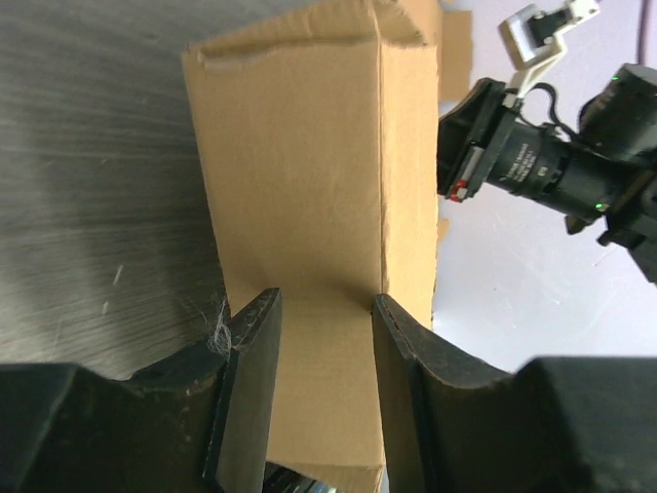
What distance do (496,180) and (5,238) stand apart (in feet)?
1.090

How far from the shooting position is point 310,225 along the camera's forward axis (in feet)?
0.464

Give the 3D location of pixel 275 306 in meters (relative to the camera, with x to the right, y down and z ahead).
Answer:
(-0.018, 0.020, 0.135)

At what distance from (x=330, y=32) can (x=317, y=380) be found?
0.126 metres

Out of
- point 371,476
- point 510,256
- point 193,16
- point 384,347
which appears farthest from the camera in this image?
point 510,256

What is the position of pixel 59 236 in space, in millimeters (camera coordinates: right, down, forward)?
(-122, -5, 179)

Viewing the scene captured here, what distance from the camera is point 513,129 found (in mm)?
322

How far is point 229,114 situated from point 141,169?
0.105 metres

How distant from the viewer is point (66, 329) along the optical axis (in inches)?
7.26

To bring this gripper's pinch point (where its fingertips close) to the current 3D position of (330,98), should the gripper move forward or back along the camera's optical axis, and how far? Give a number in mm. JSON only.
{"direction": "back", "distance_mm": 25}

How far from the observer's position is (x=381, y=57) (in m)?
0.121

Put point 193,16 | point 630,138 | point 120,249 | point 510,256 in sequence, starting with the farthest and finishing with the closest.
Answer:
point 510,256
point 630,138
point 193,16
point 120,249

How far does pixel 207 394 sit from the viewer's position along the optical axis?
0.207ft

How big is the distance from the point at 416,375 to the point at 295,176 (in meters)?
0.082

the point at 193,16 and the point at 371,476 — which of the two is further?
the point at 193,16

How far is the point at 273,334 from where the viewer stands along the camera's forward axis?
130mm

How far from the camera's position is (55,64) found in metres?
0.174

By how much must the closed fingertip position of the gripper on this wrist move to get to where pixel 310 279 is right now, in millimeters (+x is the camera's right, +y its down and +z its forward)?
(-5, -5, 0)

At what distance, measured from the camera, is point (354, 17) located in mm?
118

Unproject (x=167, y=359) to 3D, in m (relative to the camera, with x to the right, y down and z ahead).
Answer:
(-0.034, 0.023, 0.084)

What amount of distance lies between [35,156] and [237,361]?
0.150 meters

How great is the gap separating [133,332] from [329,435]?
12.1 centimetres

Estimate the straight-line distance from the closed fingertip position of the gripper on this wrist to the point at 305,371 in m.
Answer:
0.036

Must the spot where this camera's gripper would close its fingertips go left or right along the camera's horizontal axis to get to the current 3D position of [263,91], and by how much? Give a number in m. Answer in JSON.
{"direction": "left", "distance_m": 0.019}

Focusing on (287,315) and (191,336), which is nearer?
(287,315)

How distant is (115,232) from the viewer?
0.204 meters
